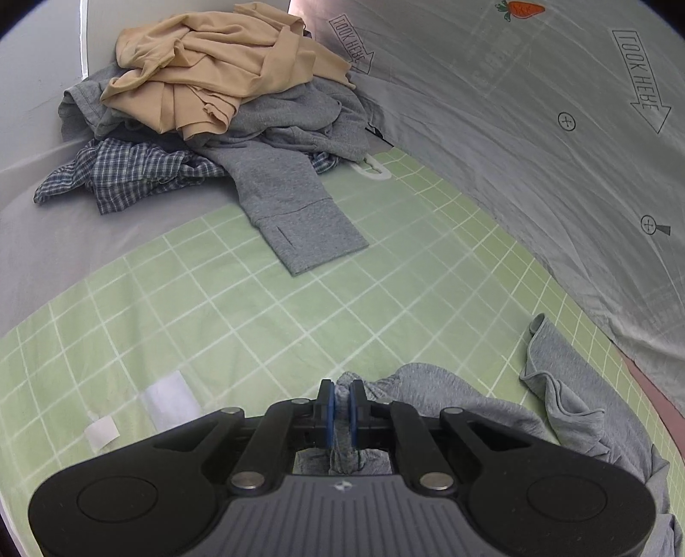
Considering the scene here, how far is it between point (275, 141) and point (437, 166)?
0.27m

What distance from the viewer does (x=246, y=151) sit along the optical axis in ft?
1.06

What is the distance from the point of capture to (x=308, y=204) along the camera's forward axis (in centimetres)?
33.9

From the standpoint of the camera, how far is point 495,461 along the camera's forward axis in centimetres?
6.3

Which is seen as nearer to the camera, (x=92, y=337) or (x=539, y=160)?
(x=92, y=337)

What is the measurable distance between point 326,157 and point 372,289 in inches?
8.15

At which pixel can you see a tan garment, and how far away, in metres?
[214, 69], 0.287 metres

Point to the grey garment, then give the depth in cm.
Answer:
[570,411], 25.1 cm

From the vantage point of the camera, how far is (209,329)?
24.4 cm

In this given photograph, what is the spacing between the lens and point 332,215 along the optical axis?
0.34m

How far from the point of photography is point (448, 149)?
1.504ft

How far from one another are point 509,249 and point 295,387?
367 mm

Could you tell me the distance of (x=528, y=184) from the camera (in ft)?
1.32

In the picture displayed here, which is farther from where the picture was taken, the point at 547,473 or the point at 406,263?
the point at 406,263

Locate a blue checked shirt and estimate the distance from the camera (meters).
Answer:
(124,172), 0.256 meters

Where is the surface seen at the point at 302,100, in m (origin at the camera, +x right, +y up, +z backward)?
(-0.055, 0.302, -0.380)

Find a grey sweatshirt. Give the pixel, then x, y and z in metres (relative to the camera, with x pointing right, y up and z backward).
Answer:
(291, 189), at (-0.058, 0.144, -0.349)

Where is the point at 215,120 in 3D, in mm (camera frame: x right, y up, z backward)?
(-144, 221, -296)

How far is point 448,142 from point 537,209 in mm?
183

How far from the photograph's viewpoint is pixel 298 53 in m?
0.32

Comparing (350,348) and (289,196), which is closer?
(350,348)

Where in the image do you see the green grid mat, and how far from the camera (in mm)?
(214, 309), 255 mm
